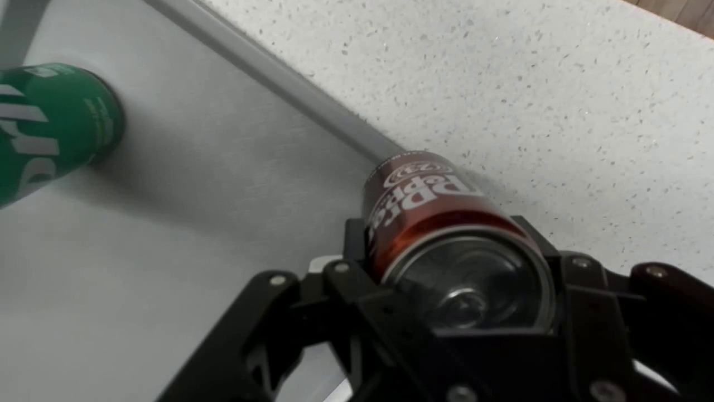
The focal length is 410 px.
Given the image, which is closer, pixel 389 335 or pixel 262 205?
pixel 389 335

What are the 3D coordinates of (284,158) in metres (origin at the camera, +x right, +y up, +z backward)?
(-0.049, 0.024, -0.260)

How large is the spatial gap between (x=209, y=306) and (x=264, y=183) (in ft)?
0.365

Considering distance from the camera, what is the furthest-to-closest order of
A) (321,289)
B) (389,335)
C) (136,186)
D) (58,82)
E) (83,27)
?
(136,186), (83,27), (58,82), (321,289), (389,335)

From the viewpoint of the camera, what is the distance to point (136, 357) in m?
0.324

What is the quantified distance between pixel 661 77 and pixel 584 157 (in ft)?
0.202

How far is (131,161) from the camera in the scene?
260 mm

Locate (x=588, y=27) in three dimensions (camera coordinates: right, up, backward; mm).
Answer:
(131, 97, -234)

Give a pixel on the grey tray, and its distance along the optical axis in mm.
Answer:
[234,140], 255 mm

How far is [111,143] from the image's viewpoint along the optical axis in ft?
0.801

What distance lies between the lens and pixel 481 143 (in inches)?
10.26

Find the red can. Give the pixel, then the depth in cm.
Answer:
(415, 196), 14.9 cm

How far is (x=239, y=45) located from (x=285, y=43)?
2.9 cm

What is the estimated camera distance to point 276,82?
0.227 meters

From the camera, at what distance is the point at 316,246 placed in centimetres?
28.6

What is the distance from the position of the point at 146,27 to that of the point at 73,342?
0.250 metres

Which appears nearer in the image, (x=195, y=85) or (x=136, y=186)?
(x=195, y=85)

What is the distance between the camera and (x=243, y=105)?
0.247 m

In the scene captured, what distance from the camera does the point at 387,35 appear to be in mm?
235
